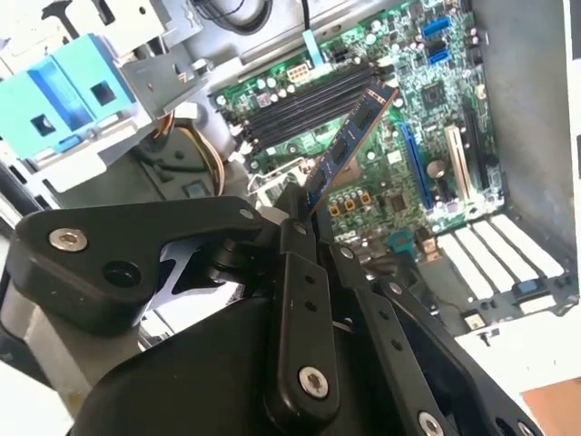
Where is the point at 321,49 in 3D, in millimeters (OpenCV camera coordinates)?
(29, -152, 324)

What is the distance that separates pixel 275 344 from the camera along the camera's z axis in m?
0.069

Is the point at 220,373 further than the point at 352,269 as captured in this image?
No

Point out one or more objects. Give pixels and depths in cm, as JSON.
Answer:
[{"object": "ram", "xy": [349, 150], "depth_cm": 13.6}, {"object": "motherboard", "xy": [427, 109], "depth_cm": 35.4}]

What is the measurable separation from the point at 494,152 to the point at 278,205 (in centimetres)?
32.6

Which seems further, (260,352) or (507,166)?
(507,166)

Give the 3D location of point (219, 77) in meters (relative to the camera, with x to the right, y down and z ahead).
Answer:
(-0.068, -0.135, 0.346)

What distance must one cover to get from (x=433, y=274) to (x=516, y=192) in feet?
0.410

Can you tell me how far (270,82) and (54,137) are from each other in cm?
19.0

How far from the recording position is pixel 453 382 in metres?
0.088

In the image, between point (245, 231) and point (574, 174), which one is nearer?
point (245, 231)

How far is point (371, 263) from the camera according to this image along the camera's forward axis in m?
0.382

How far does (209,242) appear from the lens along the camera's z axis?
0.326ft

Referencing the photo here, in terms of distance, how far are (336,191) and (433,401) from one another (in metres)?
0.334

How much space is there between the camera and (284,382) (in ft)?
0.197

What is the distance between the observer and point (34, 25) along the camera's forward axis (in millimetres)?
191

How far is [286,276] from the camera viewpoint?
0.285 feet

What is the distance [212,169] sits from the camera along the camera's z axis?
0.380m
